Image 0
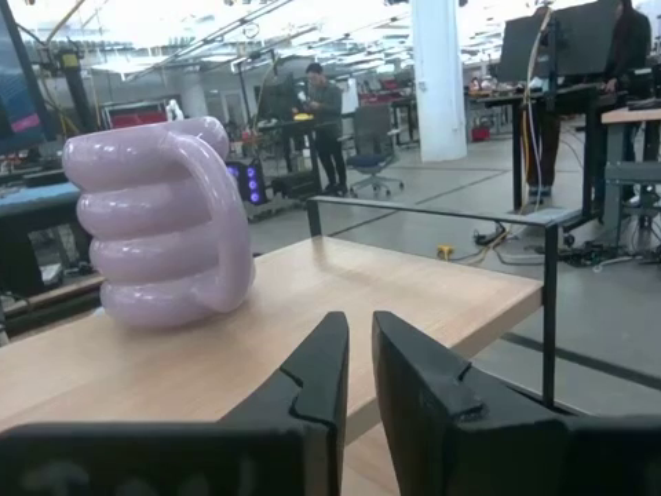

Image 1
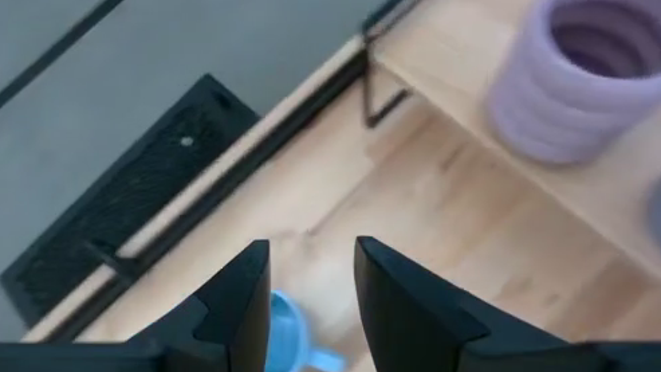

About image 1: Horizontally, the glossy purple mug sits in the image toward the right.
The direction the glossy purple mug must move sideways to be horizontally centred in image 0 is right.
